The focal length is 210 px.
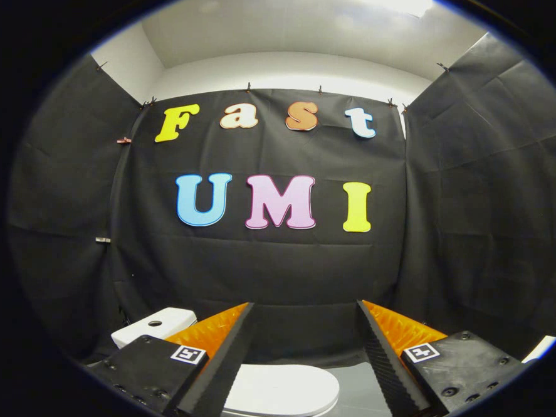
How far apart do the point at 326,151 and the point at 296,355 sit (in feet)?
4.635

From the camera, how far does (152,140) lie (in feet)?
3.809

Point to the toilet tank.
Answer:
[153,326]

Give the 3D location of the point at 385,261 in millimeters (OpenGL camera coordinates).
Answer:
(587, -337, -990)

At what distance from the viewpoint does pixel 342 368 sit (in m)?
0.828

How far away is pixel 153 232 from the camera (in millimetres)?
993

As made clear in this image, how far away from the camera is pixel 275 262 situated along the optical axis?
3.193 ft

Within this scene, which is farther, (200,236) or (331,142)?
(331,142)

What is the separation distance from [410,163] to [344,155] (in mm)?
455

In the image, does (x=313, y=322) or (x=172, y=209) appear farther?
(x=172, y=209)

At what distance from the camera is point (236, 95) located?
1.309 m

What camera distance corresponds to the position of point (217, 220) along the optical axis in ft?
3.380

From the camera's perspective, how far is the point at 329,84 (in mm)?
1395

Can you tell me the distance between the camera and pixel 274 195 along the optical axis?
1.077 metres

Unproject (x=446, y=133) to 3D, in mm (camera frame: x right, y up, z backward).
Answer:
(903, 513, -780)

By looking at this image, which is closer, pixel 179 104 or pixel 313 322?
pixel 313 322

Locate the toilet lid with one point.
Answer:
(283, 389)

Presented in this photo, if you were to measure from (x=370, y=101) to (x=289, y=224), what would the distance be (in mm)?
1328

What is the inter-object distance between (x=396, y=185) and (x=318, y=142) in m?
0.578
